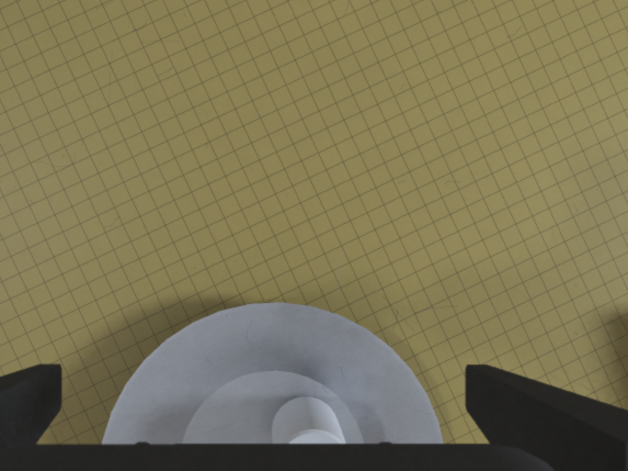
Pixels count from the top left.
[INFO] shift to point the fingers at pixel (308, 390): Right by 22 mm, down by 45 mm.
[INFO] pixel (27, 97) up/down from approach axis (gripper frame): Up by 100 mm.
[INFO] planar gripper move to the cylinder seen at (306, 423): Right by 18 mm, down by 47 mm.
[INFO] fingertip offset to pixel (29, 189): Left by 118 mm, up by 54 mm, forward by 130 mm.
